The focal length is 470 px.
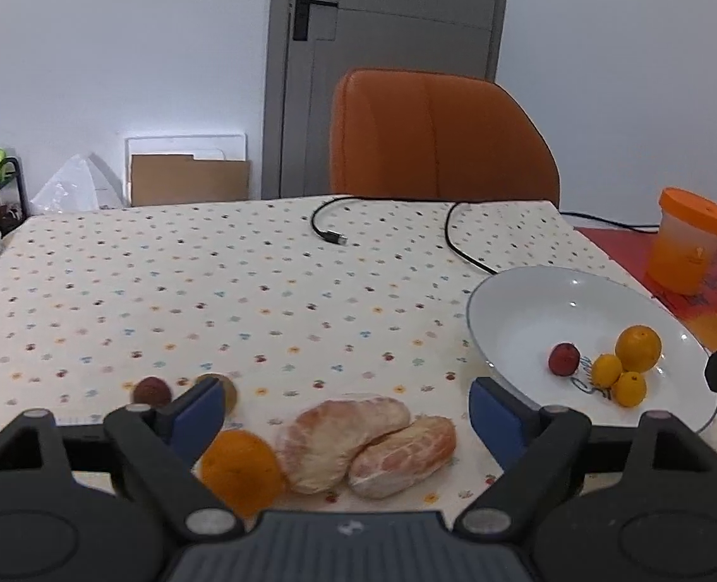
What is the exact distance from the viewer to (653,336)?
1.032 feet

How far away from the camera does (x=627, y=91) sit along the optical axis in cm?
103.1

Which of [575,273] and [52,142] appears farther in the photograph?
[52,142]

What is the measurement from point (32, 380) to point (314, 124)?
61.67 inches

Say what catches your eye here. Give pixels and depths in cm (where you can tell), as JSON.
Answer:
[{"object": "small red fruit", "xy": [565, 358], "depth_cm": 31.4}, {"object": "white plate", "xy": [538, 294], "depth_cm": 37.9}, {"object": "brown fruit", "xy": [230, 394]}, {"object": "dark red fruit", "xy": [153, 393], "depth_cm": 24.9}, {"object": "orange chair", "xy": [440, 136], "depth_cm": 75.8}]

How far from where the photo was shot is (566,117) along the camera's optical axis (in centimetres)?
131.5

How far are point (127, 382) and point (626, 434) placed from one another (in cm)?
28.6

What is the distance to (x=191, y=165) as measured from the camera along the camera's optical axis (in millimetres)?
1577

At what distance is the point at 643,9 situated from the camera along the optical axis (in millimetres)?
893

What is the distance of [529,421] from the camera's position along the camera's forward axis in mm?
103

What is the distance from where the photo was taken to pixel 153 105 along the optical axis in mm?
1507

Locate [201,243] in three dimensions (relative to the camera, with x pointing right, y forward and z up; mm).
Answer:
(-157, 452, 47)

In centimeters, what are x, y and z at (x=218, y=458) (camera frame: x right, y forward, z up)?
(-6.5, 20.4, -7.9)

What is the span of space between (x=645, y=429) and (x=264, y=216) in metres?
0.479

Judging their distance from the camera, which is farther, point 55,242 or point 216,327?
point 55,242

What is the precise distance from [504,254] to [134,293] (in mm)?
368

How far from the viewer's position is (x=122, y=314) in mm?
340
